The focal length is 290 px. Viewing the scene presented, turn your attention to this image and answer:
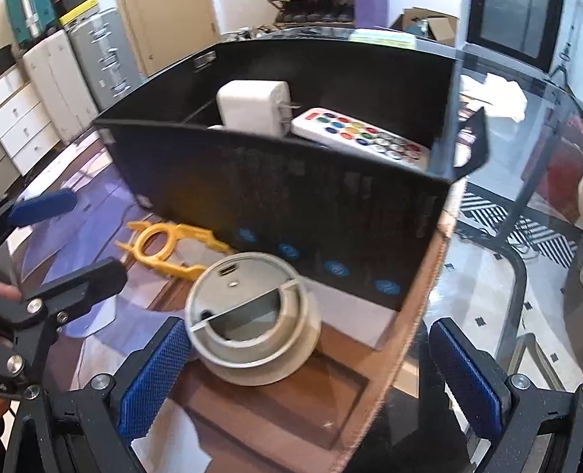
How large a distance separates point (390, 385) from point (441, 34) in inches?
70.05

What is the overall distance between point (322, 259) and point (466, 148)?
156 mm

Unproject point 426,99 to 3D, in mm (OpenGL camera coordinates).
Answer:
(79, 82, -144)

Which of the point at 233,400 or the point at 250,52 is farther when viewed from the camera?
the point at 250,52

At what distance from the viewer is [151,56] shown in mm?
1876

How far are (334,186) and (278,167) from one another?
0.018 m

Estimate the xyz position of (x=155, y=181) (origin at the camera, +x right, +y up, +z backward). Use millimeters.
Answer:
(-71, 28, -136)

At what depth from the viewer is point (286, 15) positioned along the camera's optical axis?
1.637 metres

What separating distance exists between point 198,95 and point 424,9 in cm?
183.4

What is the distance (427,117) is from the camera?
5.99 inches

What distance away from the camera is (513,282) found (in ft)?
1.756

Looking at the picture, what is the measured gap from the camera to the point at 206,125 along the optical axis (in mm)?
201

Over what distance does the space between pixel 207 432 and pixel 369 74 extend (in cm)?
20.5

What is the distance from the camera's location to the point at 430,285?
0.122 metres

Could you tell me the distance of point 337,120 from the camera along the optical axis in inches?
6.96

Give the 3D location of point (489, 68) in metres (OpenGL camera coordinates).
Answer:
(0.305, 0.269, -0.315)

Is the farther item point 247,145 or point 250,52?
point 250,52

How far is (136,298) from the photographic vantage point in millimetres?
138

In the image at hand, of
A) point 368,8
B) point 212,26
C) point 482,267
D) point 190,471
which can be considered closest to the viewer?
point 190,471

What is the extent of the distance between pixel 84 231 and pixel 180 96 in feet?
0.403

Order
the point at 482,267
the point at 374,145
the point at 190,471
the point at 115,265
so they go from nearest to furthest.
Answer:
the point at 190,471, the point at 115,265, the point at 374,145, the point at 482,267

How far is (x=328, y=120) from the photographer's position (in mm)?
175

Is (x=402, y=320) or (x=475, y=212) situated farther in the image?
(x=475, y=212)
